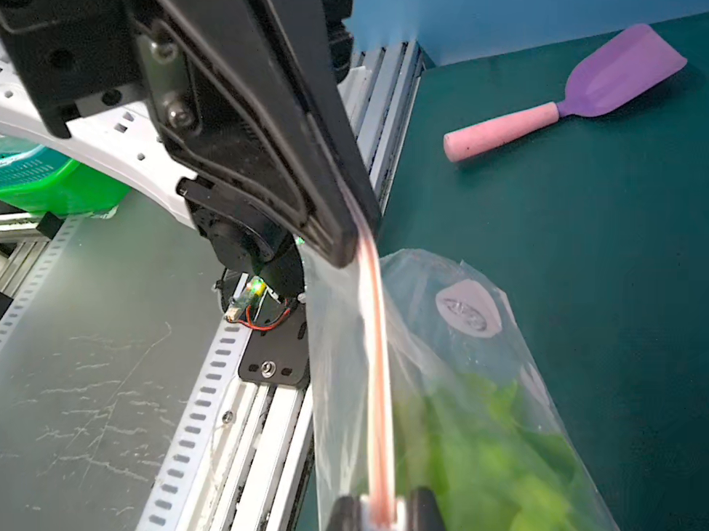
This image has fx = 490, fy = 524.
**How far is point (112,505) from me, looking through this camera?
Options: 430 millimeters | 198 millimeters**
430 millimeters

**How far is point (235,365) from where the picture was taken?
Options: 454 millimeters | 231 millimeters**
454 millimeters

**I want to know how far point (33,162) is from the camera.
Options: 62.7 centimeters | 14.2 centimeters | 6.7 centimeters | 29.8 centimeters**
62.7 centimeters

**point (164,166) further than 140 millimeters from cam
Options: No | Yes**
Yes

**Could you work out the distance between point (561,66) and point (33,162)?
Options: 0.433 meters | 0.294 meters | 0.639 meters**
0.639 meters

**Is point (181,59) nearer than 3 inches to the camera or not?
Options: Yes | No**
No

